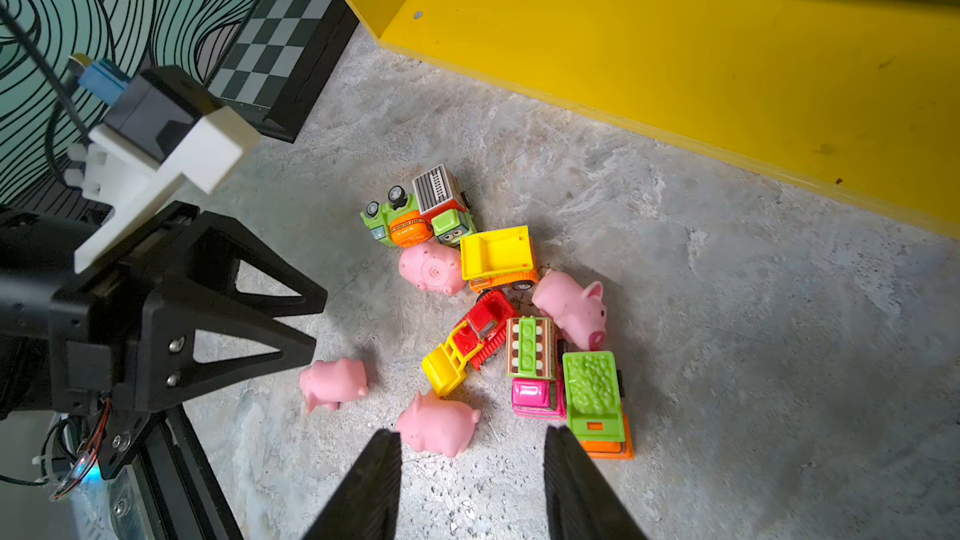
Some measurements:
Operator question: is the pink pig at (574,306) to the gripper's left in this view?
=> Nope
Still short of the pink pig at (574,306) after the jaws advance 5 centimetres straight ahead?
=> Yep
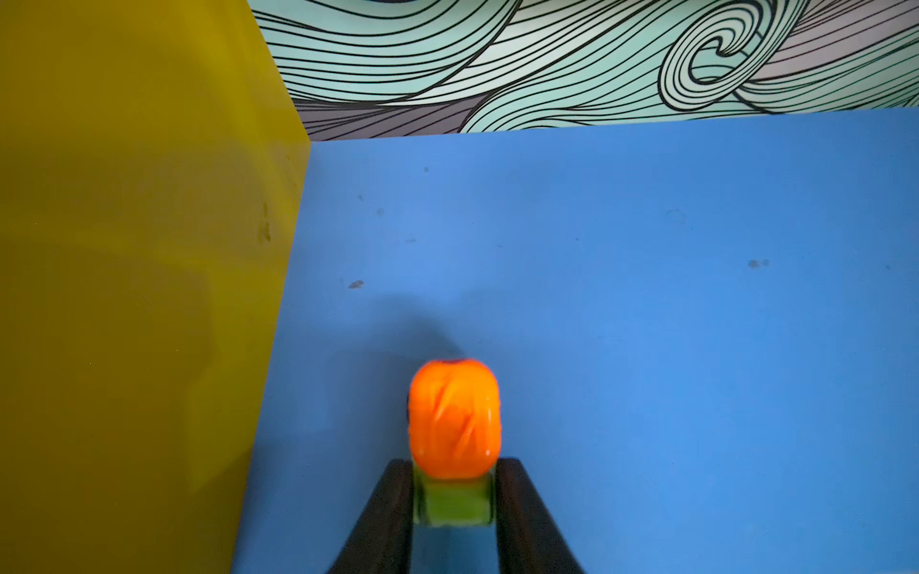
Operator question: is the blue board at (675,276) to the gripper's left in this view?
=> Nope
Still short of the blue board after the jaws advance 3 centimetres straight ahead?
=> Yep
